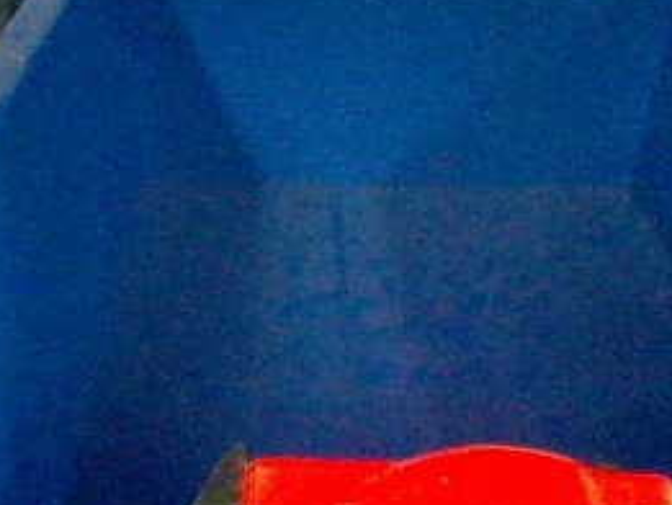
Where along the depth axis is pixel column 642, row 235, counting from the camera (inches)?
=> 24.6 in
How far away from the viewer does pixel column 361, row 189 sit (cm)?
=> 65.6 cm
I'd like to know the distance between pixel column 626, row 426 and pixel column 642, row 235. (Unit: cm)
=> 17.9 cm
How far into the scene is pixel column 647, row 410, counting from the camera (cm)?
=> 49.0 cm
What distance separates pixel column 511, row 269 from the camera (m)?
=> 0.591 m
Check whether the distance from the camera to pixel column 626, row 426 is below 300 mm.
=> Nope
